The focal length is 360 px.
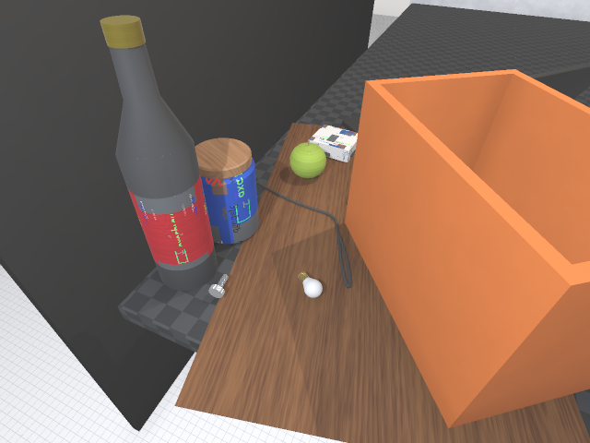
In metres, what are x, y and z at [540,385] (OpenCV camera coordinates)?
(0.218, 0.145, 0.318)

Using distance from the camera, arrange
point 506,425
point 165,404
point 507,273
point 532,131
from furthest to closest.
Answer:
1. point 165,404
2. point 532,131
3. point 506,425
4. point 507,273

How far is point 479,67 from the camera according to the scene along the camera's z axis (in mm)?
1090

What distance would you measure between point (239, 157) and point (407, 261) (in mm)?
239

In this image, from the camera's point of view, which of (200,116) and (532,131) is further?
(200,116)

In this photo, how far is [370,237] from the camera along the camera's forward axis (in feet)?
1.529

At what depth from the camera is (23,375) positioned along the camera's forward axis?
3.412 feet

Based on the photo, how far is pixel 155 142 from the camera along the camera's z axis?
328mm

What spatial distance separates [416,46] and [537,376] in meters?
1.214

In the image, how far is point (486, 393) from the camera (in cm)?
29.5

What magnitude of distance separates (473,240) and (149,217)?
1.005 ft

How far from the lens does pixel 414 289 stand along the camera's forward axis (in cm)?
36.9

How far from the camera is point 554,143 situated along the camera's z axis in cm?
39.6

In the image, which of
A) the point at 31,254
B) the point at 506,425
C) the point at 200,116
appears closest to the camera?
the point at 506,425

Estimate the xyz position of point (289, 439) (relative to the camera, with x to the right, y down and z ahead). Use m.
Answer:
(-0.013, 0.565, 0.927)

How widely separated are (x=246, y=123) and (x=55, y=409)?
0.937m

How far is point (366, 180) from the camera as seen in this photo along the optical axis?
0.451m

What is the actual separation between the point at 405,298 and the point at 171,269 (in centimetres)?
27.4

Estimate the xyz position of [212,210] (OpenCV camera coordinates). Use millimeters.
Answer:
(-109, -14, 472)

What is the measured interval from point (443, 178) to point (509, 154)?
0.233m

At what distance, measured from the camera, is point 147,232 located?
398 millimetres

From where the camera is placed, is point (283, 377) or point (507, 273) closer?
point (507, 273)
